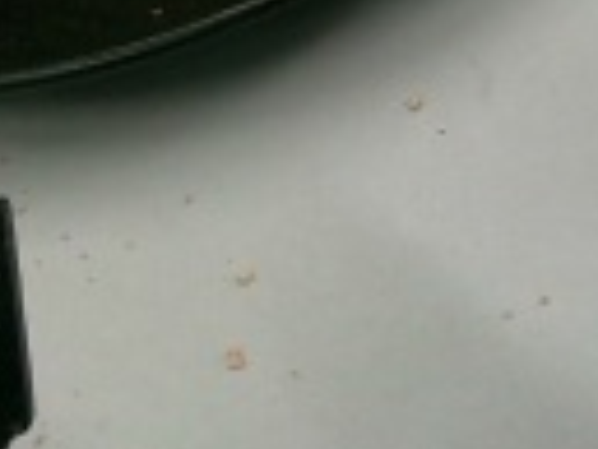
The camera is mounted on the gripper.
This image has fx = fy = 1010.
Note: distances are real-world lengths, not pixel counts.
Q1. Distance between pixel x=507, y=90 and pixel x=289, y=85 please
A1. about 0.04 metres

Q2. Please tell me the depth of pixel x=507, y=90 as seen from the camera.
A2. about 0.16 metres

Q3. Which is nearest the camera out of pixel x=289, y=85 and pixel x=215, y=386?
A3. pixel x=215, y=386

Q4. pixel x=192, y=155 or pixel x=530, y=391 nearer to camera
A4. pixel x=530, y=391

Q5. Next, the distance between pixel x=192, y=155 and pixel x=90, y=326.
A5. about 0.03 metres

